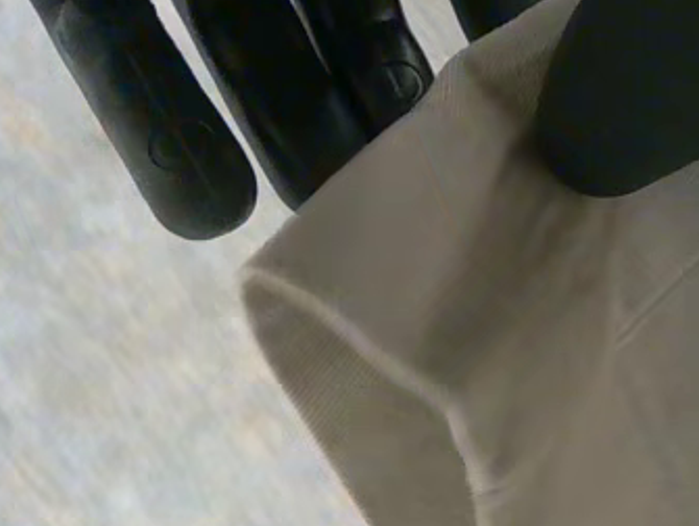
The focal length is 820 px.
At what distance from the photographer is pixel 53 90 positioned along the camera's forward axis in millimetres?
619

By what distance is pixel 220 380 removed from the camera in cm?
65.2

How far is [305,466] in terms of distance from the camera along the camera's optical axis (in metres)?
0.664

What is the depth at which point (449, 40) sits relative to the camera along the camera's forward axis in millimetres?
631

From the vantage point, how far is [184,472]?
2.165 feet

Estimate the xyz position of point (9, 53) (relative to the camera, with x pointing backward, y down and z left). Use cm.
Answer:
(-61.4, -15.5, 24.8)

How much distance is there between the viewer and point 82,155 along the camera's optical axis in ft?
2.052

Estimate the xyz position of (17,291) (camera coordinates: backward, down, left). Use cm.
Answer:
(-63.5, 2.0, 24.7)

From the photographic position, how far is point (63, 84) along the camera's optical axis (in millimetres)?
619

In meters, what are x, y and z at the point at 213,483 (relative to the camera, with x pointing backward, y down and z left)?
(-0.662, 0.172, 0.105)

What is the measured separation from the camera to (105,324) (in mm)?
642

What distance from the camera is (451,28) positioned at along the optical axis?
2.065ft
